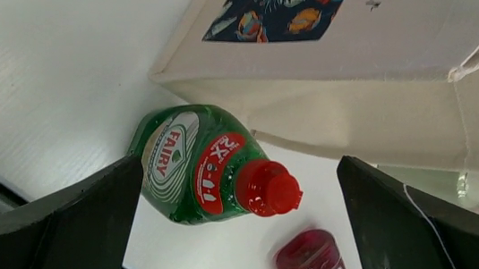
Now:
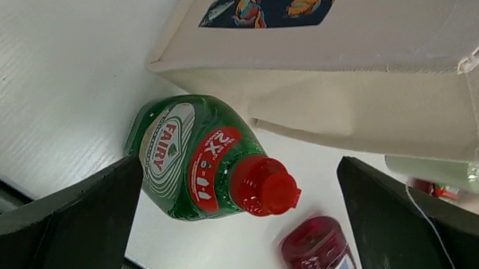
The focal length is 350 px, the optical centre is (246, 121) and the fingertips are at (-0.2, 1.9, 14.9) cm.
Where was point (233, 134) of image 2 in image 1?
[238, 139]
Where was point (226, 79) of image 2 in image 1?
[226, 90]
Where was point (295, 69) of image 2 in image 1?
[298, 79]
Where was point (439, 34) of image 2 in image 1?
[430, 48]
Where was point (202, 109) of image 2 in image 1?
[206, 117]
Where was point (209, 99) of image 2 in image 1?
[212, 108]
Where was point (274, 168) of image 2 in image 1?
[277, 170]
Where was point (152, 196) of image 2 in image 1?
[154, 201]
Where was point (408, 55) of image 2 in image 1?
[403, 66]
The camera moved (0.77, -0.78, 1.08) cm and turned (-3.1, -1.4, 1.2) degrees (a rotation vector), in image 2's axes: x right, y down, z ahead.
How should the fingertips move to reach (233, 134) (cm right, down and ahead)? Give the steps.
Match in image 1: (238, 139)
Lens distortion: small
With the camera's turn undone = (238, 139) rotated by (3.1, 1.4, -1.2) degrees = (247, 120)
Shift in x = 247 - 233 = 14 px
Pixels from centre = 247 - 246 = 1 px
Depth = (focal length * move right - pixels from centre * move ahead) / shift = (350 * 0.77 - 1 * 1.08) / 14 = (269.5 - 1.08) / 14 = 268.42 / 14 = 19.2 cm
Right of the camera = (x - centre x) * depth / focal length = (233 - 246) * 19.2 / 350 = -0.7 cm
Down from the camera = (y - centre y) * depth / focal length = (134 - 121) * 19.2 / 350 = 0.7 cm
From the fingertips = (right, down, depth) - fingertips = (-0.7, 0.7, 19.2) - (-0.2, 1.9, 14.9) = (-0.5, -1.2, 4.3) cm
Would closing now pinch that exact spot? no
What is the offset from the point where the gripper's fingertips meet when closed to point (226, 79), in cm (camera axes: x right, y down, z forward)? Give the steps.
Match in image 1: (226, 90)
Lens distortion: small
With the camera's turn undone = (226, 90) rotated by (3.1, 1.4, -1.2) degrees = (234, 71)
Shift in x = 234 - 226 = 8 px, too small to triangulate
Estimated depth: about 29.8 cm
Right of the camera = (x - centre x) * depth / focal length = (226 - 246) * 29.8 / 350 = -1.7 cm
Down from the camera = (y - centre y) * depth / focal length = (79 - 121) * 29.8 / 350 = -3.6 cm
From the fingertips = (right, down, depth) - fingertips = (-1.7, -3.6, 29.8) - (-0.2, 1.9, 14.9) = (-1.5, -5.5, 14.9) cm
Would closing now pinch that exact spot? no
